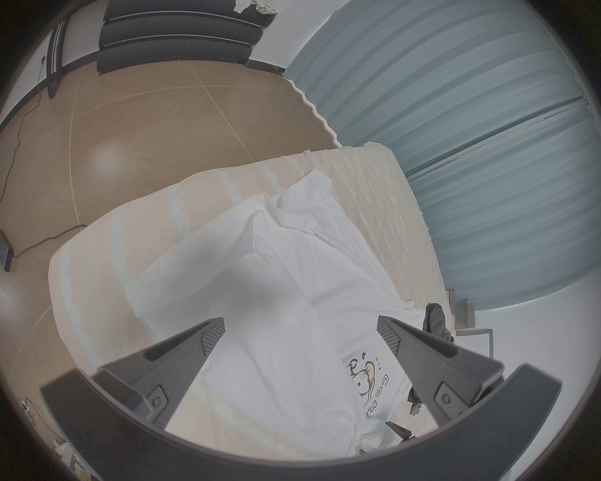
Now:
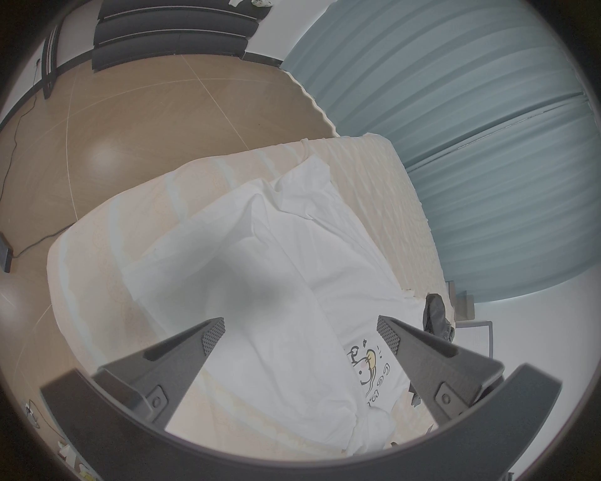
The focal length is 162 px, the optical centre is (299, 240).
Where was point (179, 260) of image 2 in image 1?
[182, 277]
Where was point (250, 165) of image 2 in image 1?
[253, 179]
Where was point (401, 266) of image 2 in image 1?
[401, 277]
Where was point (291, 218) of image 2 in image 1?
[293, 233]
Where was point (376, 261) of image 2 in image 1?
[376, 274]
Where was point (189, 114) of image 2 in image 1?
[192, 121]
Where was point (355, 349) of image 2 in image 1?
[354, 361]
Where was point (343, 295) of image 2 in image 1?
[343, 308]
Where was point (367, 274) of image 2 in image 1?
[367, 286]
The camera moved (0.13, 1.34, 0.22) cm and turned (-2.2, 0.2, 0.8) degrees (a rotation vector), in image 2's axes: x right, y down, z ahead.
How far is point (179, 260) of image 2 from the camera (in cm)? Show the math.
In image 1: (182, 277)
Lens distortion: too large to triangulate
Depth ~ 13.3 cm
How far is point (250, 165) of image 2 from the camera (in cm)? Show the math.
In image 1: (253, 179)
Lens distortion: small
With the camera's turn undone = (253, 179) rotated by (2.2, -0.2, -0.8) degrees = (251, 172)
Parallax in y = 172 - 165 = 7 px, too small to triangulate
Depth ~ 23.4 cm
